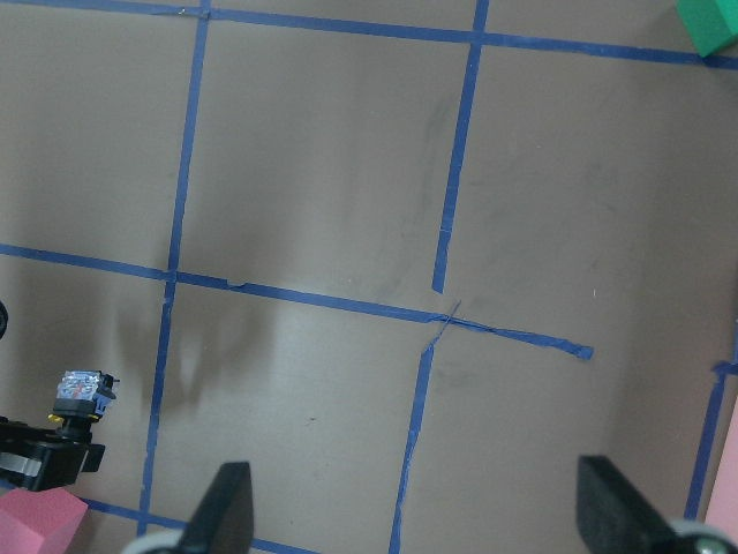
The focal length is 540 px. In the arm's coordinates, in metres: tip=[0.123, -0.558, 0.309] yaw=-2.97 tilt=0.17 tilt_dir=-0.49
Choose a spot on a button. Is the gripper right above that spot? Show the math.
Button: pixel (80, 394)
Spot straight below the gripper: (436, 344)
Error right in the picture: about -0.249 m
Error up in the picture: about -0.020 m
Picture right, in the arm's axes = (cos(yaw), sin(yaw)) = (cos(-2.97), sin(-2.97)) = (-0.985, -0.171)
Picture up, in the arm's axes = (-sin(yaw), cos(yaw)) = (0.171, -0.985)
Move = error right * picture right + error up * picture up = -0.249 * (-0.985, -0.171) + (-0.020) * (0.171, -0.985) = (0.242, 0.062) m
Target = tip + move = (0.123, -0.558) + (0.242, 0.062) = (0.365, -0.496) m
Distance to move = sqrt(0.242^2 + 0.062^2) = 0.250 m
Lined up (within 0.02 m)? 0.250 >= 0.02, so no
